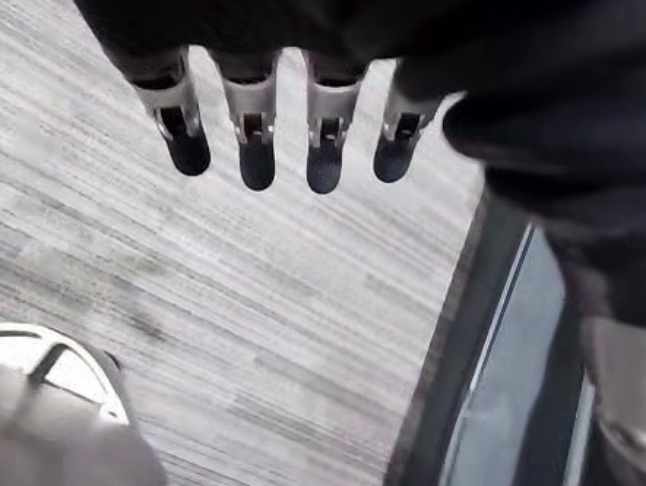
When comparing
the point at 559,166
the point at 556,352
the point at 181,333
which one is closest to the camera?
the point at 559,166

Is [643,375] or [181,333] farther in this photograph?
[181,333]

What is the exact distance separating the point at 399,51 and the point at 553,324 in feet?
2.202

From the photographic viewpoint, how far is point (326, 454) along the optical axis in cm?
60.5

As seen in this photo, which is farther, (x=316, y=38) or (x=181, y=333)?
(x=181, y=333)

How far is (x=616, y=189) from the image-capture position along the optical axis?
0.209 feet

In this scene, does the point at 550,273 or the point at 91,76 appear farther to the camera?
the point at 550,273

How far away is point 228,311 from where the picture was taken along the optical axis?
0.602 meters

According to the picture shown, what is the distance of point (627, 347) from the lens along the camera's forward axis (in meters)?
0.079

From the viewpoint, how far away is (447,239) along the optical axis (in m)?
0.768

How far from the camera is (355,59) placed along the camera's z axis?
96 mm

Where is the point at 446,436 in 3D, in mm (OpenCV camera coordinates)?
(163, 255, 568)

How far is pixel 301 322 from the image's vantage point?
0.637 meters

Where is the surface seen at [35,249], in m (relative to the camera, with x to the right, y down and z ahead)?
(-0.344, 0.008, 0.529)

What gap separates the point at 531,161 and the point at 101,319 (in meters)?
0.573

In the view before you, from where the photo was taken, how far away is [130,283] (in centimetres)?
56.2

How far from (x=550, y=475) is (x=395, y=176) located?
612 millimetres

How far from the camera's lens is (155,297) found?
0.570 metres

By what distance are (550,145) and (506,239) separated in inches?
26.39

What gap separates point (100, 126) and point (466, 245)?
0.590 meters

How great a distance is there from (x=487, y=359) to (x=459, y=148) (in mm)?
575

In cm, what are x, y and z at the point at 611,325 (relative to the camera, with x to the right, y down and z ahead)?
(5.0, 1.5, 7.9)

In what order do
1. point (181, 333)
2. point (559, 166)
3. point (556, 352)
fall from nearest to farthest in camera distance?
point (559, 166), point (181, 333), point (556, 352)
